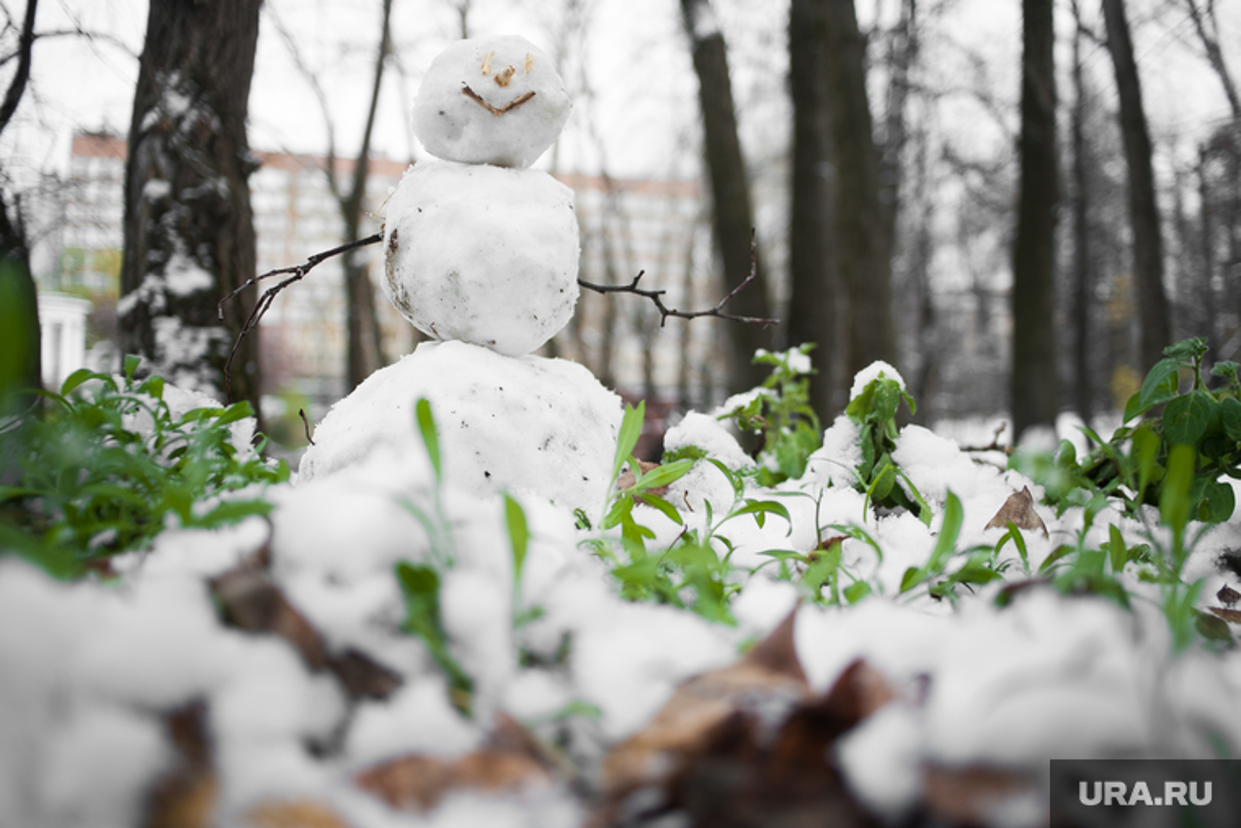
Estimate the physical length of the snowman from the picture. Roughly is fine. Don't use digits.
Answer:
three hundred forty-seven millimetres
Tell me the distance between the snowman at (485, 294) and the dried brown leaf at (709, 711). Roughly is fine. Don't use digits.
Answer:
four hundred eighteen millimetres
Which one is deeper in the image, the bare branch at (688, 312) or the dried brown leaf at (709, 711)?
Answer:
the bare branch
